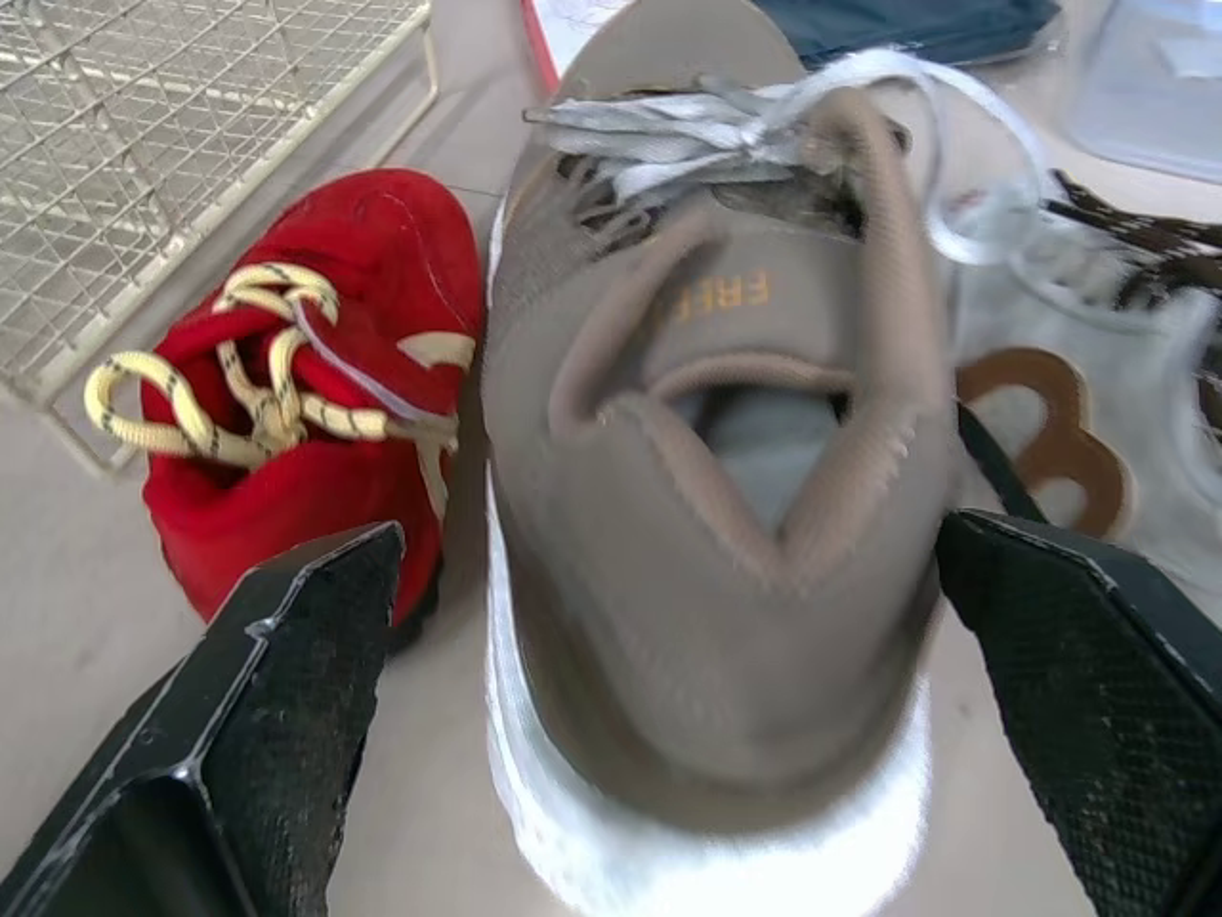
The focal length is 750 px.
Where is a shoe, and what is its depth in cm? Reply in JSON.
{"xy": [298, 400], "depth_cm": 15.0}
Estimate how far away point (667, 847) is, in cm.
9.4
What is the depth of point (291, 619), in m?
0.069
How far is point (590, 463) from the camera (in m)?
0.086
